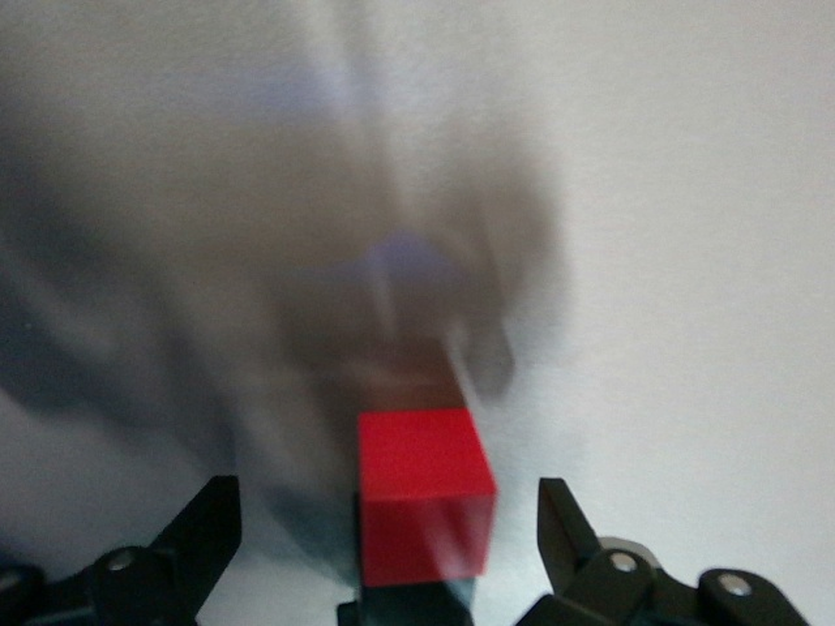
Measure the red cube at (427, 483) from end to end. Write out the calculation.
Actual size ≈ 4.6 cm
Edge pixels: (425, 409), (431, 580)
Size in pixels = √((431 - 425)² + (580 - 409)²) = 171 px
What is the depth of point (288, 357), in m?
0.14
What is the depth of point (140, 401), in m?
0.14
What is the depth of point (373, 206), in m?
0.12
